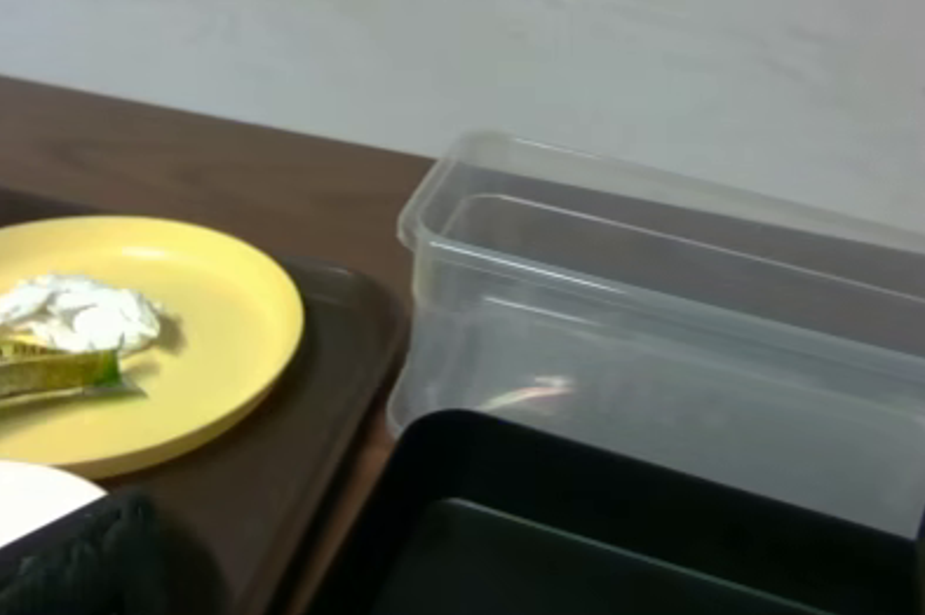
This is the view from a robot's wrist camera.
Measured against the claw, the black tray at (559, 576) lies right.
